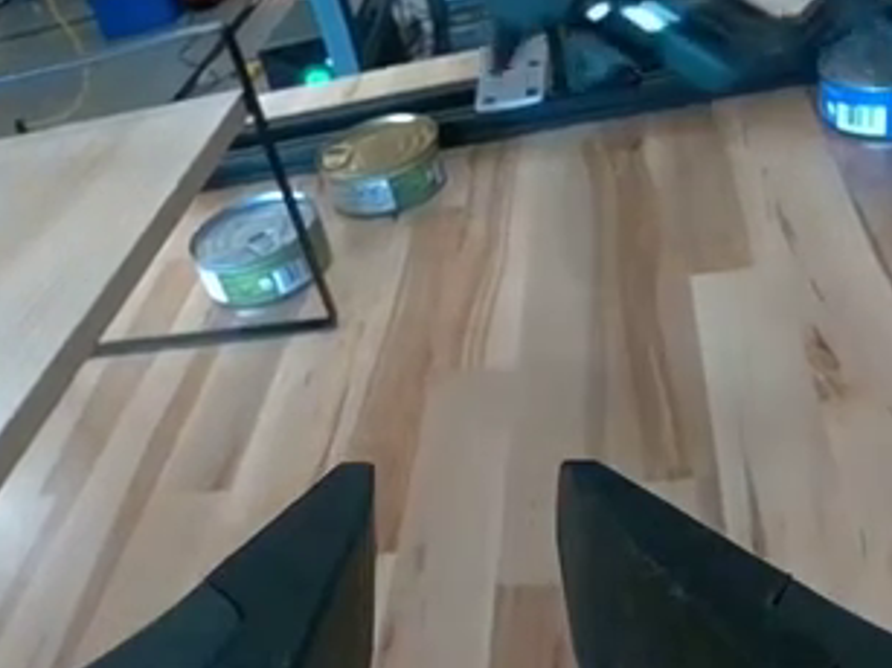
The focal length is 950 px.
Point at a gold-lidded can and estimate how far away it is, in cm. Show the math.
Location: (382, 167)
Edge pixels: (324, 175), (436, 157)
Span in pixels = sqrt((436 - 324)**2 + (175 - 157)**2) = 113 px
True span ~ 7.6 cm
Distance = focal length * true span / span in pixels = 950 * 7.6 / 113 = 63.9 cm
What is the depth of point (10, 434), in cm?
28.3
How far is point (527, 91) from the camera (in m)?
0.68
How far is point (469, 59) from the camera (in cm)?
78.8
